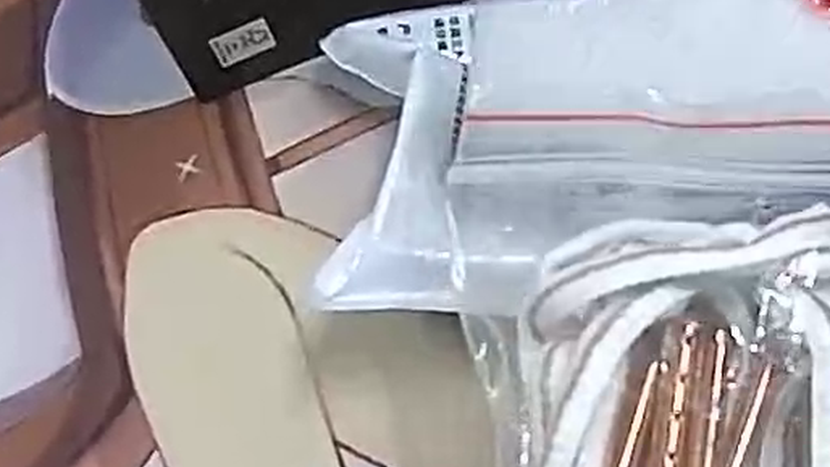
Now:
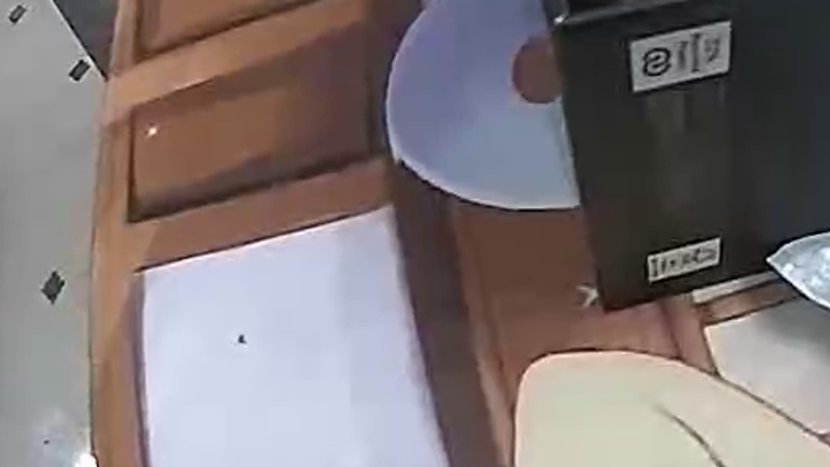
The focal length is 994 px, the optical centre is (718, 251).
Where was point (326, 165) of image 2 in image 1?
[1, 112]
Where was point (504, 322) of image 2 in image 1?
[121, 208]
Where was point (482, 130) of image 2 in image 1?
[115, 55]
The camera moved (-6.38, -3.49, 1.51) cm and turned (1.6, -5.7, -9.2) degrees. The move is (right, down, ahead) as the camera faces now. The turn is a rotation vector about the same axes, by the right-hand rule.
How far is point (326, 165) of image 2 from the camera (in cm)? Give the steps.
Match in image 1: (1, 112)
Lens distortion: too large to triangulate
Depth ≈ 18.9 cm
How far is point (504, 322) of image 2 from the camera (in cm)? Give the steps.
Match in image 1: (121, 208)
Lens distortion: too large to triangulate
Depth ≈ 17.3 cm
